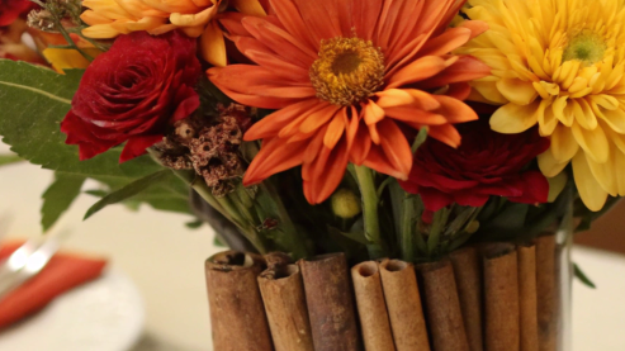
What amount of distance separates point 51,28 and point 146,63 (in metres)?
0.05

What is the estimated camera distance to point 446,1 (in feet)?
1.17

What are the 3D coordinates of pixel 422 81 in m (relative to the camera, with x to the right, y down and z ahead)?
(0.04, -0.03, 0.36)

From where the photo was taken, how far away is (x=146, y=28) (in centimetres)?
38

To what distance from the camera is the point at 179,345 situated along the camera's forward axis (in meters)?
0.82

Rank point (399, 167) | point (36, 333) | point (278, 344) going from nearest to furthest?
point (399, 167) → point (278, 344) → point (36, 333)

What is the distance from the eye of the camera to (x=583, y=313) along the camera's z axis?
2.69 ft

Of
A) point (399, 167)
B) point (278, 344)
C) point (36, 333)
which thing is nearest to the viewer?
point (399, 167)

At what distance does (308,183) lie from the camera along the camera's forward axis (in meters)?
0.35

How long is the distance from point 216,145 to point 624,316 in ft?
1.76

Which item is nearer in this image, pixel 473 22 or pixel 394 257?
pixel 473 22

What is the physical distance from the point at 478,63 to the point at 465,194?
42mm

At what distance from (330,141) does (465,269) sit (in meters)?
0.10

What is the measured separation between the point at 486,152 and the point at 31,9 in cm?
19

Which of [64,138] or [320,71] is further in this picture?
[64,138]

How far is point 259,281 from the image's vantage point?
418mm

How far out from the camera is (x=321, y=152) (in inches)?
13.8

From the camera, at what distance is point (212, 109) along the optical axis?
39 centimetres

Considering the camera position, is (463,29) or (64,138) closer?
(463,29)

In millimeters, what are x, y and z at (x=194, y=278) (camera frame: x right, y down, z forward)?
(-99, 87, 948)

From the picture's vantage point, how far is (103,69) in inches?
14.6

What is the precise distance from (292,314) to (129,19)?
0.12 m

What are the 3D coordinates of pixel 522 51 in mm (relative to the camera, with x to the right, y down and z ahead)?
(69, -41, 361)
